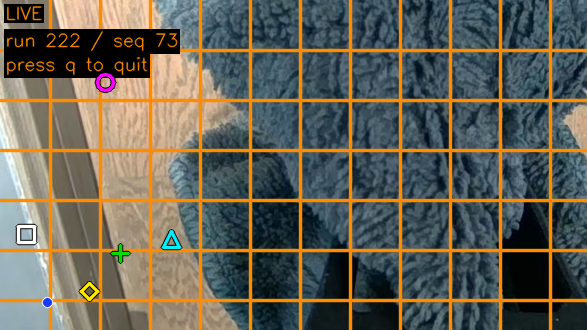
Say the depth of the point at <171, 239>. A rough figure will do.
The point at <171, 239> sits about 565 mm away.
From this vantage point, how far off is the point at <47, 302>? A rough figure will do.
The depth is 510 mm.
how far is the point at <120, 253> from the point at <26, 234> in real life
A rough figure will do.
About 108 mm.
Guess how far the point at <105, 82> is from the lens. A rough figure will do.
The camera is 509 mm from the point at <105, 82>.
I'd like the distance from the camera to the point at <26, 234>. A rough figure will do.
It's 484 mm away.
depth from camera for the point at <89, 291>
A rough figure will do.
Its depth is about 540 mm.
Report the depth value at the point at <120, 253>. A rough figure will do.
Roughly 579 mm from the viewpoint.
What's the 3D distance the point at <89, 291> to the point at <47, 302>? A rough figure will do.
About 37 mm.
